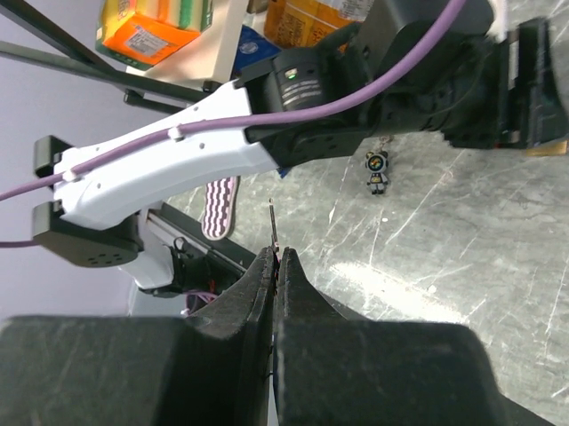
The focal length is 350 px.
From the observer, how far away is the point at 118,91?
0.761 metres

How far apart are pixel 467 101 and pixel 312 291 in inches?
9.93

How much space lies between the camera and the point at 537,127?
10.95 inches

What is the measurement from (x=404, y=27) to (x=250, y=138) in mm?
119

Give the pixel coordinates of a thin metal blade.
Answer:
(273, 222)

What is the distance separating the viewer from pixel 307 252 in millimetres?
552

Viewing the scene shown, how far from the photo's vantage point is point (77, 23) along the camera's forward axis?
676 mm

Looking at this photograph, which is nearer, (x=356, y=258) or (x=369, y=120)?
(x=369, y=120)

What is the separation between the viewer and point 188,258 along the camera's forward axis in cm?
67.9

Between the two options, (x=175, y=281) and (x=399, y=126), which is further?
(x=175, y=281)

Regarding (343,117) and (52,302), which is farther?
(52,302)

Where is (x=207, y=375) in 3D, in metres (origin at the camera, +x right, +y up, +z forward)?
(-0.011, -0.021, 0.045)

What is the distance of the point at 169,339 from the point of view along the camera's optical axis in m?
0.033

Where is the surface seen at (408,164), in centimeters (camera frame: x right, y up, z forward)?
(15.4, 6.1, 45.9)

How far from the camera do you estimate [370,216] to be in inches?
19.20

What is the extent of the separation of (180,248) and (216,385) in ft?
2.486

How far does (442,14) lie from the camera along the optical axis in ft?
0.613

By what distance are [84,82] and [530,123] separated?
30.75 inches
